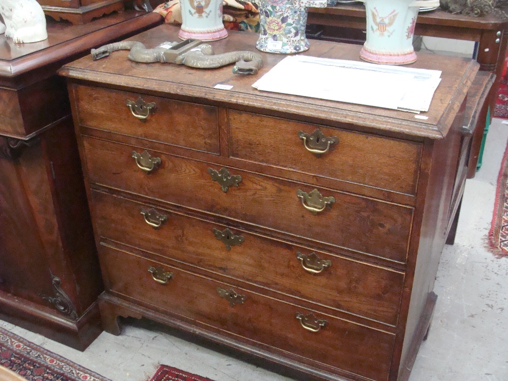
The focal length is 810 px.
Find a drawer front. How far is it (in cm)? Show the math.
Location: (256, 201)
Edges: (86, 158), (408, 236)
Apparent size = √((408 − 86)² + (236 − 158)²) = 331 px
True size ≈ 82.0 cm
Depth = focal length × true size ÷ apparent size = 810 × 82.0 ÷ 331 = 200.7 cm
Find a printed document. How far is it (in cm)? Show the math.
Location: (353, 83)
Edges: (260, 78), (435, 89)
Apparent size = √((435 − 260)² + (89 − 78)²) = 175 px
True size ≈ 41.5 cm
Depth = focal length × true size ÷ apparent size = 810 × 41.5 ÷ 175 = 192.1 cm
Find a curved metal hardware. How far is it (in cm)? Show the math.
Location: (317, 141)
Edges: (298, 136), (336, 144)
Apparent size = √((336 − 298)² + (144 − 136)²) = 39 px
True size ≈ 8.7 cm
Depth = focal length × true size ÷ apparent size = 810 × 8.7 ÷ 39 = 180.7 cm
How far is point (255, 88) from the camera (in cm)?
190.5
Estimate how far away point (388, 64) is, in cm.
204.2
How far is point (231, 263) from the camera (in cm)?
215.3
